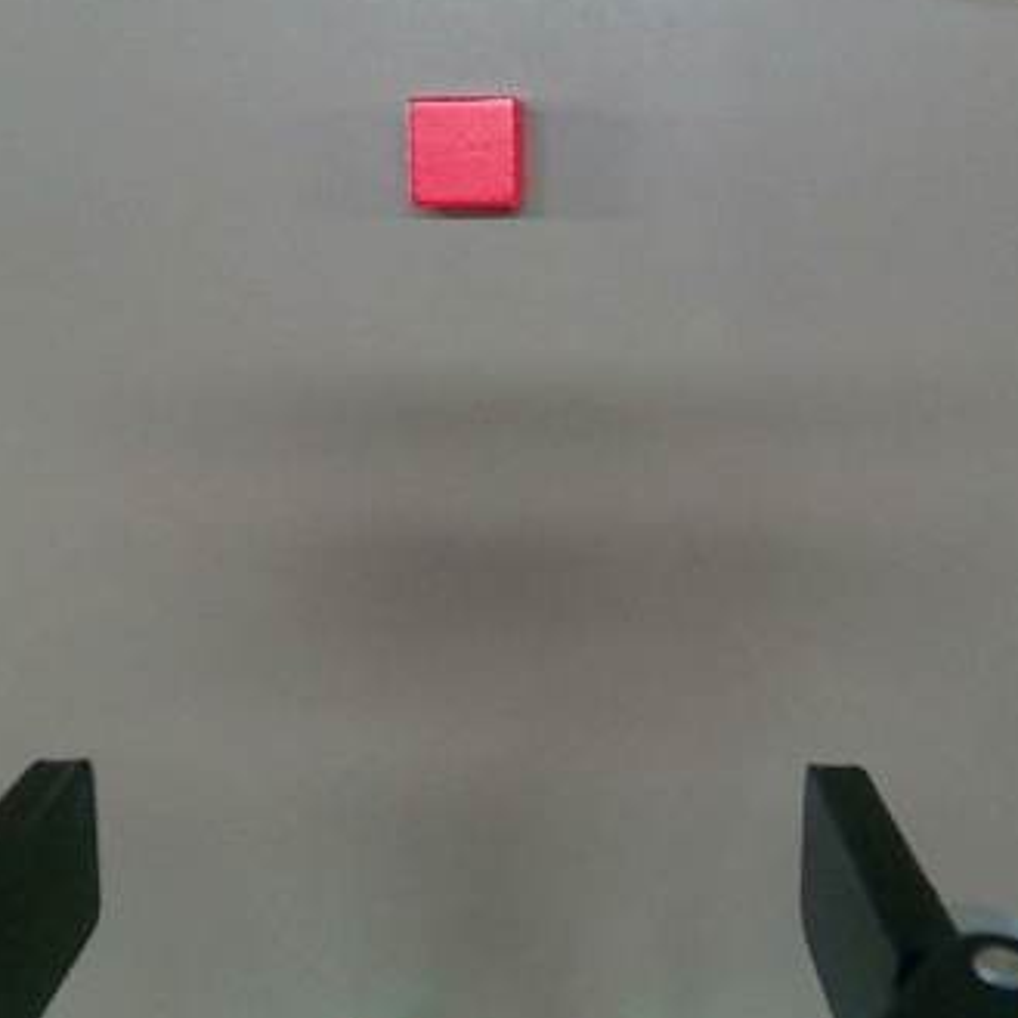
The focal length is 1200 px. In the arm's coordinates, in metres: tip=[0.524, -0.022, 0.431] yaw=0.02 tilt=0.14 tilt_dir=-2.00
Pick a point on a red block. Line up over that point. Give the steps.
Red block: at (468, 146)
Spot straight below the gripper: (561, 278)
Offset right in the image ≈ -0.039 m
Offset up in the image ≈ 0.068 m
Image right, in the arm's axes = (cos(yaw), sin(yaw)) = (cos(0.02), sin(0.02)) = (1.000, 0.020)
Image up, in the arm's axes = (-sin(yaw), cos(yaw)) = (-0.020, 1.000)
Move = offset right × image right + offset up × image up = -0.039 × (1.000, 0.020) + 0.068 × (-0.020, 1.000) = (-0.040, 0.067) m
Goal = tip + move = (0.524, -0.022) + (-0.040, 0.067) = (0.484, 0.045) m
Distance to move = √((-0.040)² + 0.067²) = 0.078 m
Lined up before moving (within 0.02 m)? 0.078 ≥ 0.02, so no
